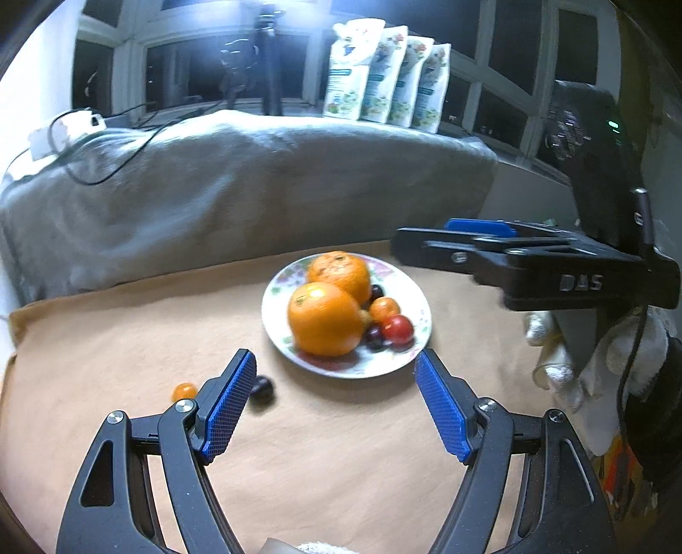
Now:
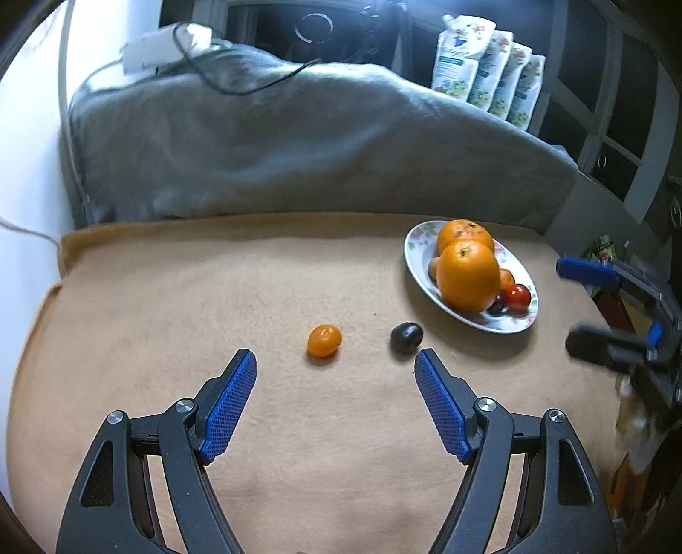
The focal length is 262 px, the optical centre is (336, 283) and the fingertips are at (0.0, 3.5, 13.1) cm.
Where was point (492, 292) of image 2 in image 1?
[352, 333]
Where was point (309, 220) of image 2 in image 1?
[189, 278]
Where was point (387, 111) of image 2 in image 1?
[232, 159]
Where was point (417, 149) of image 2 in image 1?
[274, 188]
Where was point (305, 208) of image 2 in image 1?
[182, 268]
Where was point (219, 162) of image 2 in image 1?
[104, 240]
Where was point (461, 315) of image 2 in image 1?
[316, 363]
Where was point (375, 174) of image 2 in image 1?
[234, 224]
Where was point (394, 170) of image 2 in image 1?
[253, 215]
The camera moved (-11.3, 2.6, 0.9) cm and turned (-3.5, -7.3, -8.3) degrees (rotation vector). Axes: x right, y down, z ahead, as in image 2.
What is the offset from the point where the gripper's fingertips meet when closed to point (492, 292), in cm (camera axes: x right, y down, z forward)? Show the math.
Same point in image 1: (352, 333)
Lens distortion: too large to triangulate
Depth ≈ 20.6 cm
Right of the camera ≈ 14.1 cm
Down from the camera ≈ 0.9 cm
Offset = (right, down, depth) − fingertips = (14.1, 0.9, 20.6) − (0.0, 3.5, 13.1) = (14.1, -2.6, 7.5) cm
Between the fingers? no
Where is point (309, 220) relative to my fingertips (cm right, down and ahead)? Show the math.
Same point in image 1: (189, 278)
Lens distortion: too large to triangulate
Depth ≈ 30.4 cm
Right of the camera = (x − centre x) × depth / focal length = (309 − 336) × 30.4 / 262 = -3.1 cm
Down from the camera = (y − centre y) × depth / focal length = (220 − 283) × 30.4 / 262 = -7.3 cm
Offset = (right, down, depth) − fingertips = (-3.1, -7.3, 30.4) − (0.0, 3.5, 13.1) = (-3.1, -10.8, 17.3) cm
Between the fingers? no
